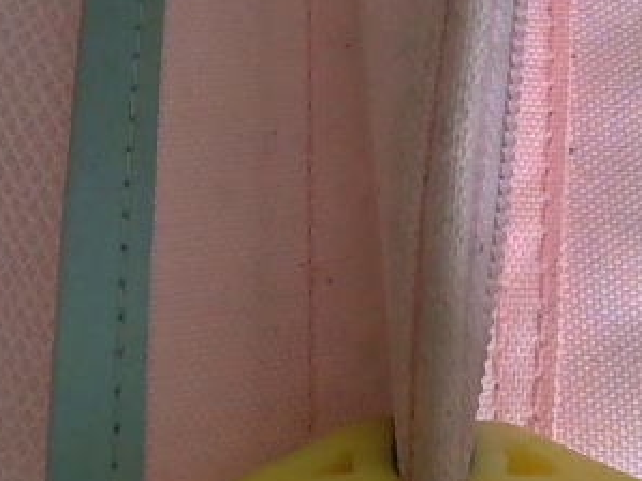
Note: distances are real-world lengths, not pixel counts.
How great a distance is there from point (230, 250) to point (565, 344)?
4.2 cm

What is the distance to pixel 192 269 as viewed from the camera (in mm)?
100

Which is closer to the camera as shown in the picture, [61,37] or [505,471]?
[505,471]

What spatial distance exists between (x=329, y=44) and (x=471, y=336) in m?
0.039

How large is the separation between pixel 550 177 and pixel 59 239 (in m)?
0.059

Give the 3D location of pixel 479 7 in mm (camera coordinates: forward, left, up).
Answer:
(84, -16, 24)

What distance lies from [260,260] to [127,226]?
0.015 m

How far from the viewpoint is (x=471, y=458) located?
0.270 ft

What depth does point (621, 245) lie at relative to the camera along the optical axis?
105mm

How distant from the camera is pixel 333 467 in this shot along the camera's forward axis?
0.082 meters

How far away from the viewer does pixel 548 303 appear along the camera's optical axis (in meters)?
0.102

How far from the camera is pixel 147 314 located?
99 millimetres

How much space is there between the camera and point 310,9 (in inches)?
3.93

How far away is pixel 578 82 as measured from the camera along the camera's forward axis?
0.347 feet

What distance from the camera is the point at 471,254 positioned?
0.269ft

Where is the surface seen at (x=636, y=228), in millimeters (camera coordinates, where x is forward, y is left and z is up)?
(105, -40, 1)

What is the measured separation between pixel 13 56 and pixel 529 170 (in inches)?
2.45

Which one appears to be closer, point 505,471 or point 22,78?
point 505,471

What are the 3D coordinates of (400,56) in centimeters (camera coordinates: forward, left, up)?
(8.7, -0.8, 1.9)

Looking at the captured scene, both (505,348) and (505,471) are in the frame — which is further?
(505,348)
